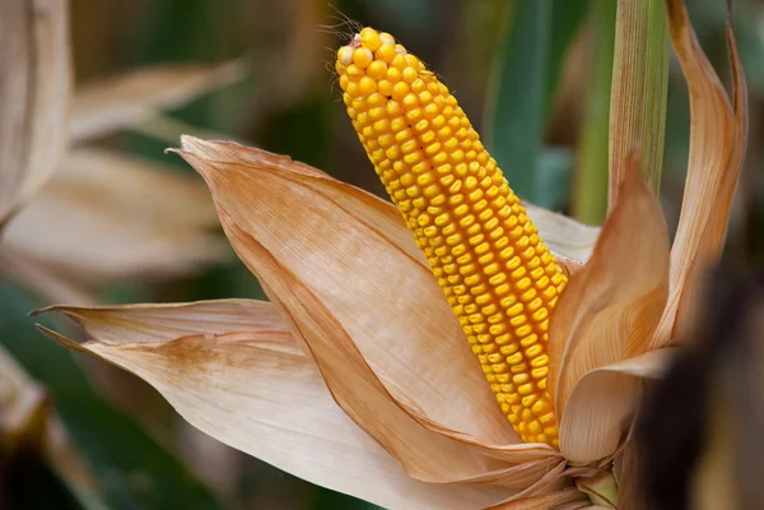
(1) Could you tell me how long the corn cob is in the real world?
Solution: A ruler laid along the corn cob would read about 18 centimeters.
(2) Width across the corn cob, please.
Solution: The span of the corn cob from edge to edge is 4 centimeters.
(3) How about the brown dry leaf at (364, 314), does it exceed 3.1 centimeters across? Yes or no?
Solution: yes
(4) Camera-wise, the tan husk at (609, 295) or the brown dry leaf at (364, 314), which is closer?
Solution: Of the tan husk at (609, 295) and the brown dry leaf at (364, 314), nearest the camera position is the tan husk.
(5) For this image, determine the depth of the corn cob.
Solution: The scene depth at the corn cob is 56 centimeters.
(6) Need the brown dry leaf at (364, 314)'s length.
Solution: Measured along its longest side, the brown dry leaf at (364, 314) is about 20 centimeters.
